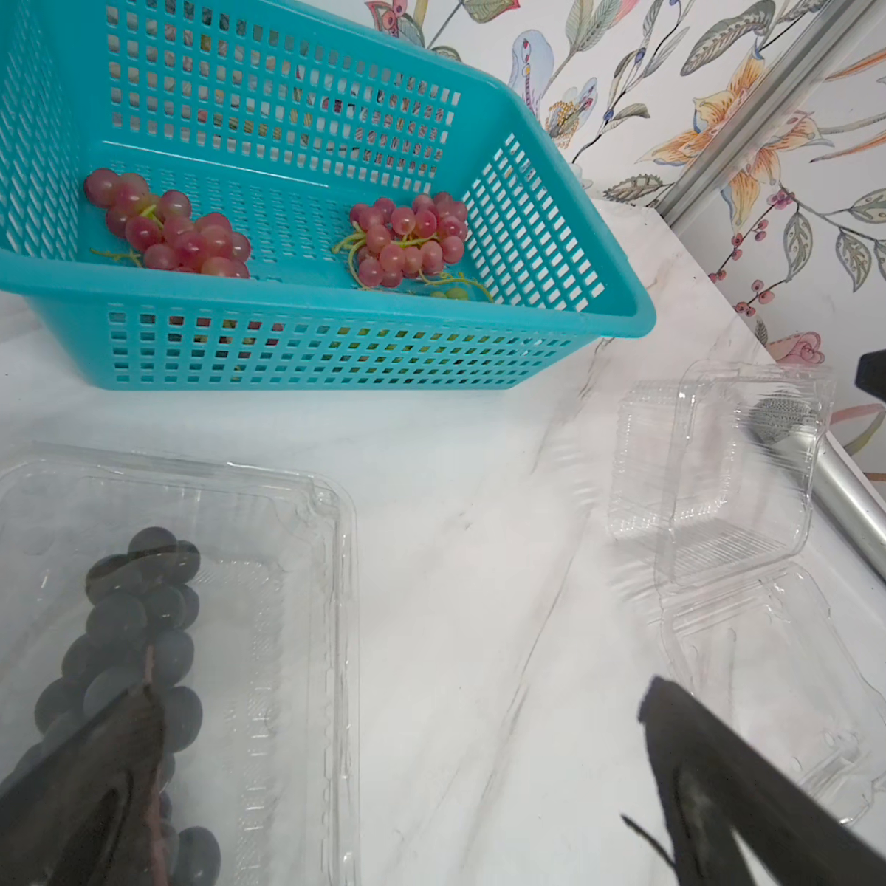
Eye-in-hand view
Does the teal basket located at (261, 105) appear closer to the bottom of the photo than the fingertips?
No.
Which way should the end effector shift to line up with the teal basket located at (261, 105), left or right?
Horizontally, the teal basket located at (261, 105) is offset from the gripper to the left.
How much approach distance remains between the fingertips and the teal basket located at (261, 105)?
Counting only the direction the gripper points, the teal basket located at (261, 105) is ahead of the jaw tips by 13.9 inches.
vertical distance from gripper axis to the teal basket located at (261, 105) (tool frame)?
In the tool frame, the teal basket located at (261, 105)'s up/down displacement from the approach line is 4.8 inches up.
